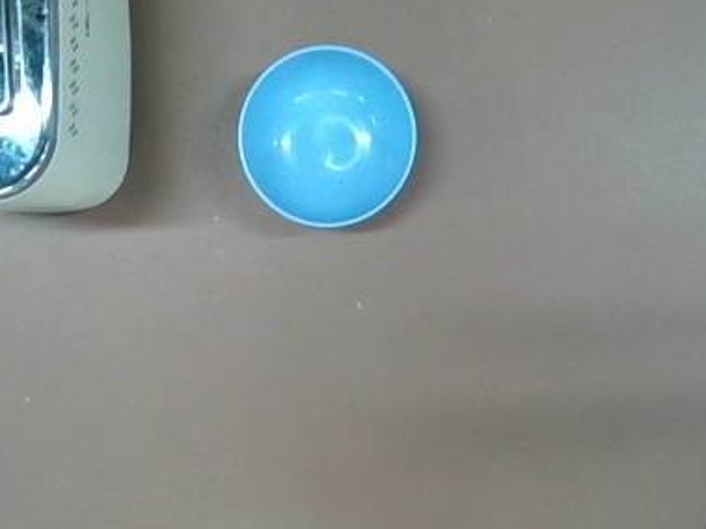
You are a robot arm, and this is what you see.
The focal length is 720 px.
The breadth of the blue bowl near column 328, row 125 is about 13.9 cm.
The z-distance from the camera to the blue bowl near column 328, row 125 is 58.5 cm.
